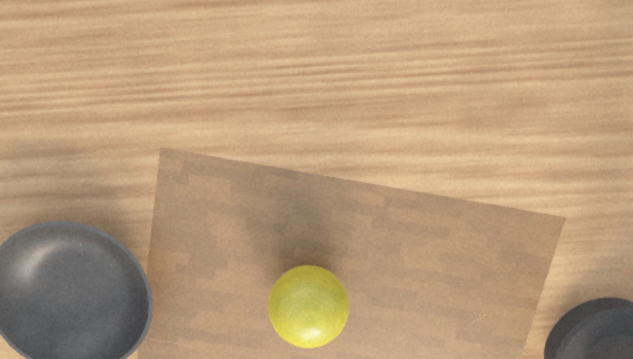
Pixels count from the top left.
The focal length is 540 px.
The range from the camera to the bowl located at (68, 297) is 39.2 centimeters.
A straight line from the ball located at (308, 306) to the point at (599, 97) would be 24.5 centimeters long.
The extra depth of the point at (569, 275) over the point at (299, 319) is 6.1 centimeters.
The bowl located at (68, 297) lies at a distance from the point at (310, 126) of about 22.0 centimeters.
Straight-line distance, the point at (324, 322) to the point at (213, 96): 16.9 centimeters.
